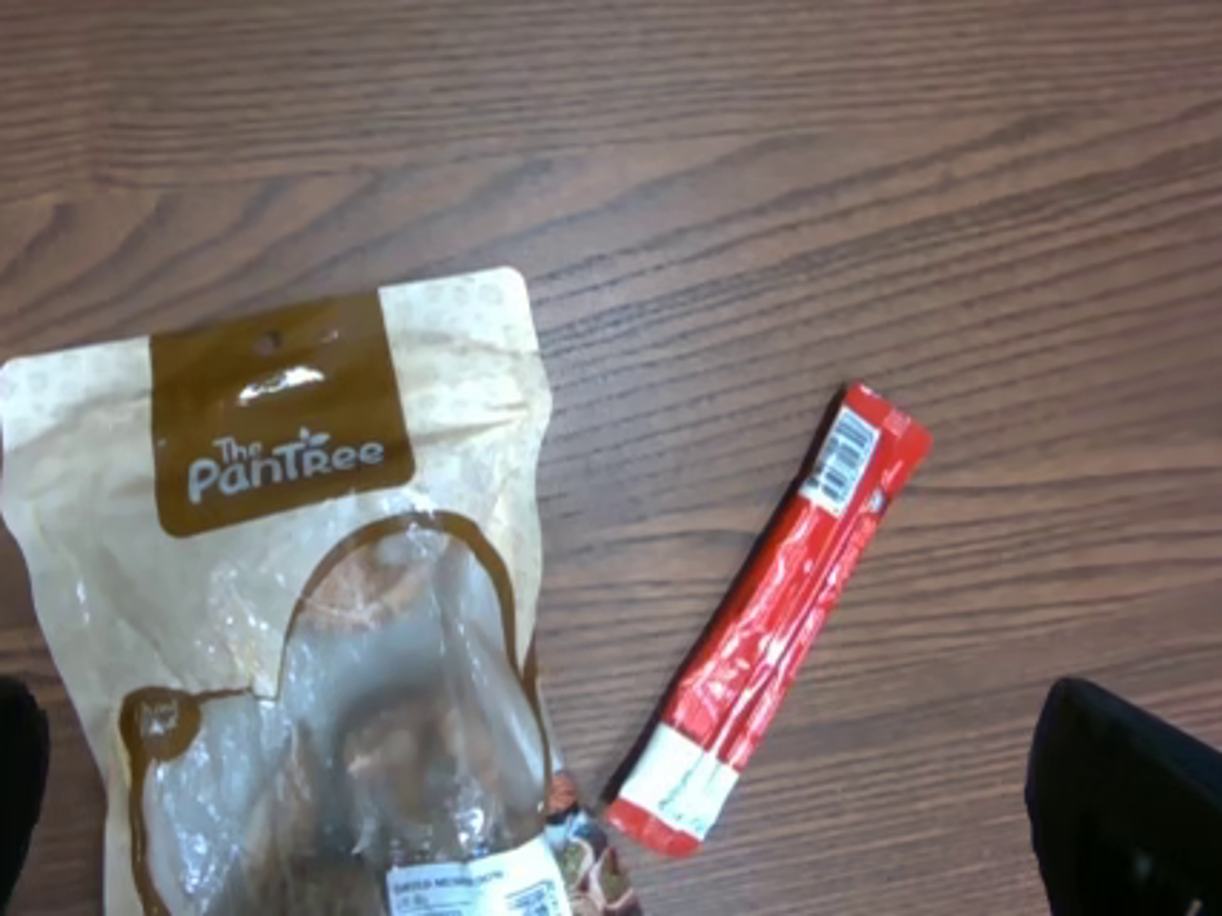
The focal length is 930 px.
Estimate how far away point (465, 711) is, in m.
0.26
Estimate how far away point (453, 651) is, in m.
0.27
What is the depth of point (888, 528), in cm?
30.7
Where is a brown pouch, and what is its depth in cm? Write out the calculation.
Pixel: (307, 573)
Edge pixels: (58, 664), (539, 570)
Size in pixels = sqrt((539 - 58)^2 + (664 - 570)^2) = 490 px
Real size: about 13.8 cm
Depth = focal length * real size / size in pixels = 930 * 13.8 / 490 = 26.2 cm
